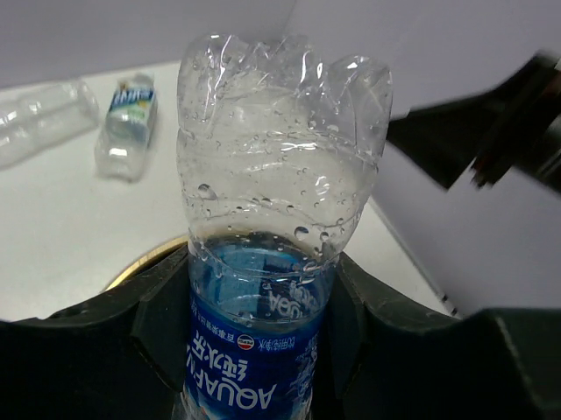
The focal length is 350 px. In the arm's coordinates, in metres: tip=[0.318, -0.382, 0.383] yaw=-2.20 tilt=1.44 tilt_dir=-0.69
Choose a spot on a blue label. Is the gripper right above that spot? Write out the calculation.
Blue label: at (260, 262)
Spot straight below the gripper: (164, 361)
Error right in the picture ≈ -0.012 m, ignoring height (the point only appears right of the landing spot because of the viewpoint)
Error up in the picture ≈ -0.020 m, ignoring height (the point only appears above the landing spot because of the viewpoint)
Picture right, in the arm's axes = (cos(yaw), sin(yaw)) = (cos(-2.20), sin(-2.20)) = (-0.589, -0.808)
Picture up, in the arm's axes = (-sin(yaw), cos(yaw)) = (0.808, -0.589)
Move = error right × picture right + error up × picture up = -0.012 × (-0.589, -0.808) + (-0.020) × (0.808, -0.589) = (-0.009, 0.021) m
New position = tip + move = (0.318, -0.382) + (-0.009, 0.021) = (0.309, -0.361) m
Length of the move = √((-0.009)² + 0.021²) = 0.023 m
Lined up (within 0.02 m)? 0.023 ≥ 0.02, so no
